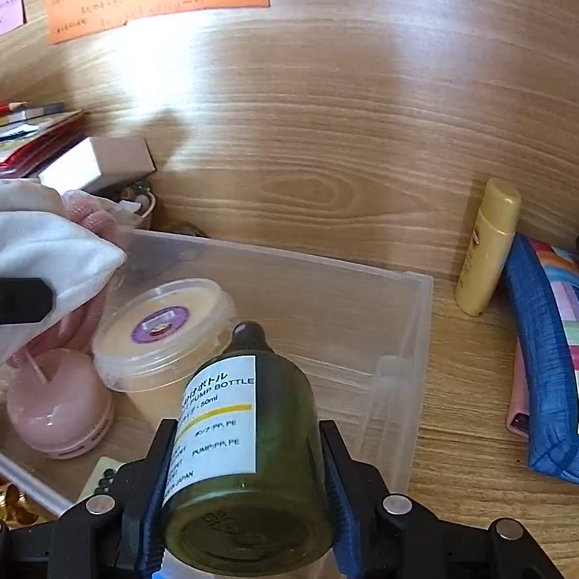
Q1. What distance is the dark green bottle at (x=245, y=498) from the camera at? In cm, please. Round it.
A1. 7 centimetres

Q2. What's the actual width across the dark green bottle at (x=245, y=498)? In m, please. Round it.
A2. 0.04 metres

